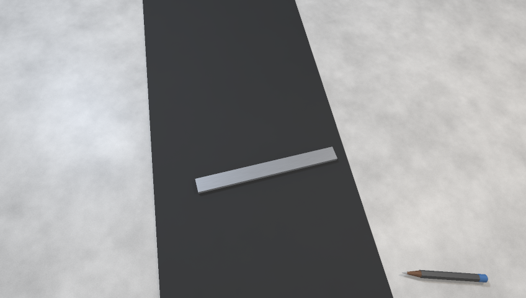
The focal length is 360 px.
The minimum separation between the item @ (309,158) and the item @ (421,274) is 0.165 meters.
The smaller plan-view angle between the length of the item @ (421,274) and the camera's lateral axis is 3 deg.
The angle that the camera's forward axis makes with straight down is 28 deg.
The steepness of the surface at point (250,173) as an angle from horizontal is 0 deg.
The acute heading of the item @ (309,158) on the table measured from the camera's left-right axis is 17 deg.
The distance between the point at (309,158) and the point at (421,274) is 0.198 meters.
